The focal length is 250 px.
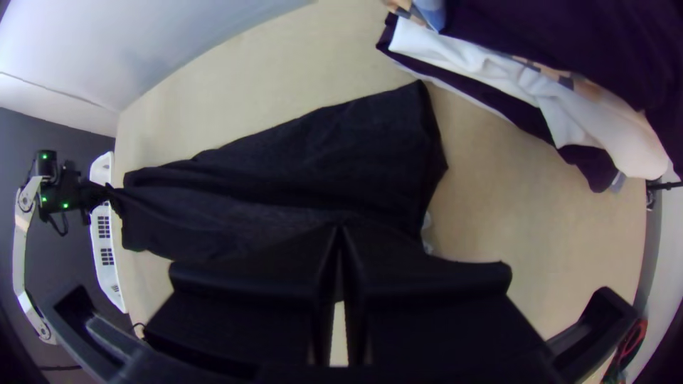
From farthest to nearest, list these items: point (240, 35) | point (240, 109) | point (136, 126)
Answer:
point (136, 126) > point (240, 35) > point (240, 109)

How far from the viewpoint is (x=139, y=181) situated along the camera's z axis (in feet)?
1.24

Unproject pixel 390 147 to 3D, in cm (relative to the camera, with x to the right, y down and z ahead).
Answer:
(4.8, -1.6, 24.3)

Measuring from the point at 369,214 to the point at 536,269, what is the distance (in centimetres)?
19.9

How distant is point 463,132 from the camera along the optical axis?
0.23 metres

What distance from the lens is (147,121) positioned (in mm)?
449

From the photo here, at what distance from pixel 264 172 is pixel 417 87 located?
0.20m

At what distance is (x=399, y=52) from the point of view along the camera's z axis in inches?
7.09

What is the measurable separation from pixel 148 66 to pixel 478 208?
882 mm

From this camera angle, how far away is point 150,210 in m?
0.35

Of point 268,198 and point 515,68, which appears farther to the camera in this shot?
point 268,198

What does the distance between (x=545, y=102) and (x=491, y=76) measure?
5.2cm

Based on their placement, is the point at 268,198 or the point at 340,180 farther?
the point at 268,198

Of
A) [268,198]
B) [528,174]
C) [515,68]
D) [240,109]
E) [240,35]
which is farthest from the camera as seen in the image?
[240,35]

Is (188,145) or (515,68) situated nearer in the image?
(515,68)

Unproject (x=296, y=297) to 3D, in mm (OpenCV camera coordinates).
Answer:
(-8, 23, 37)

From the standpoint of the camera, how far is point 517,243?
0.638 ft

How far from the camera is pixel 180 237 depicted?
324 mm

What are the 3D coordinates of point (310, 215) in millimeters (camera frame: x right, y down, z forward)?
(-34, 56, 259)

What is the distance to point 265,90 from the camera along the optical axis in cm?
32.4

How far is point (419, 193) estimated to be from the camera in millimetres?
231

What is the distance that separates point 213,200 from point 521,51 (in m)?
0.37

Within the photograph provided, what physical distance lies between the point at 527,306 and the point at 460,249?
0.12 metres
